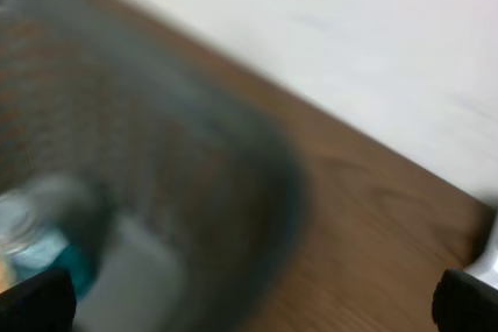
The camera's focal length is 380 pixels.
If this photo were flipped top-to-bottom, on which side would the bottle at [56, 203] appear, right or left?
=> left
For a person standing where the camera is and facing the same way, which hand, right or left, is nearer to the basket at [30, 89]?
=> left
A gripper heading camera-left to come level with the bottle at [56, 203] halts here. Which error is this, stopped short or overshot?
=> stopped short
